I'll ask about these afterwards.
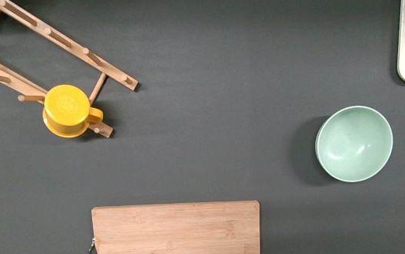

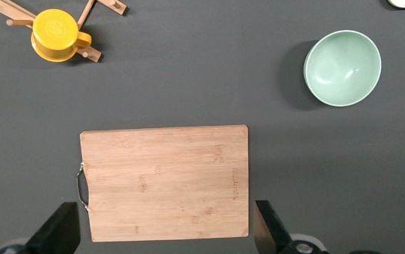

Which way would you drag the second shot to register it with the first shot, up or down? down
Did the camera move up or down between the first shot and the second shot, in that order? down
